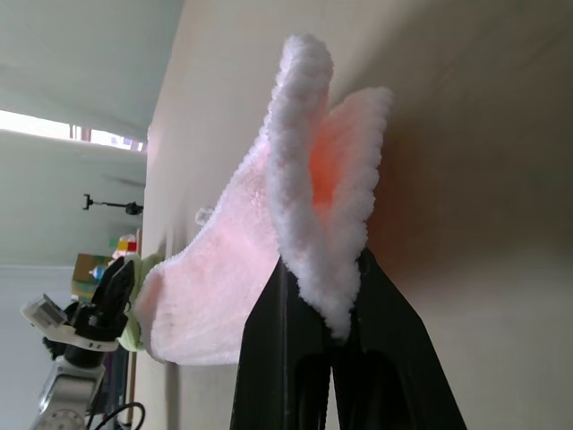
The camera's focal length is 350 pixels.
Q1. How far is the spot at (325, 284) from me, looking through this camera in millimeters? Digits only.
A1. 63

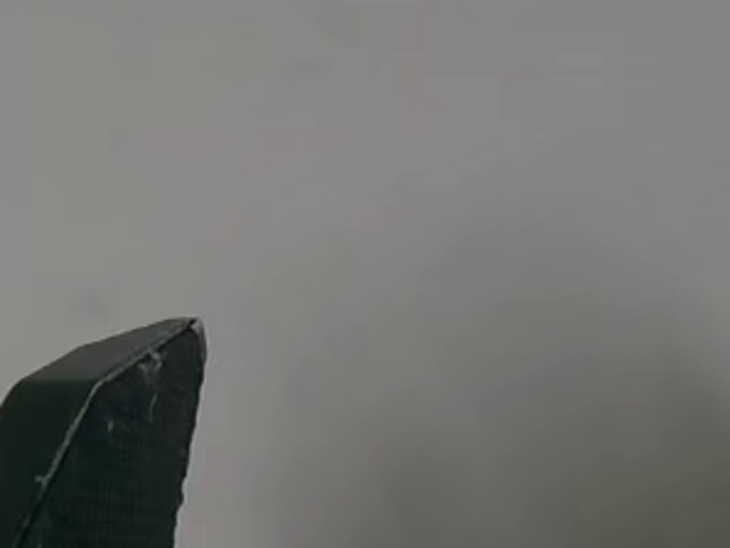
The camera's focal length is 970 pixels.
Q2. How far is the spot at (158, 394) from me, looking through this camera in millimeters? Digits only.
A2. 91

